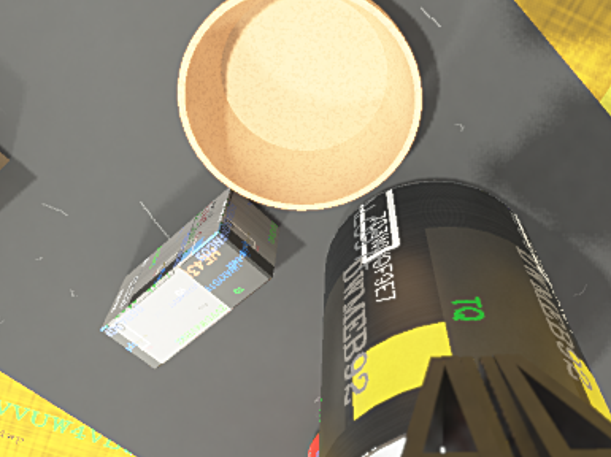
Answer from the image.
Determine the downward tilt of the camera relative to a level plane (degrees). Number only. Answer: 58
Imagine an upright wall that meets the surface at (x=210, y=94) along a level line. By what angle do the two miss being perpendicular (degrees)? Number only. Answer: 69
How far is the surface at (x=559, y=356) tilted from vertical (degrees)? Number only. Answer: 0
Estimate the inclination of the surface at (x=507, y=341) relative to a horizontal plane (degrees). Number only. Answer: 90
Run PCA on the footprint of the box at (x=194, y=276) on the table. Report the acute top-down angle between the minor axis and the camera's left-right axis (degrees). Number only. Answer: 42
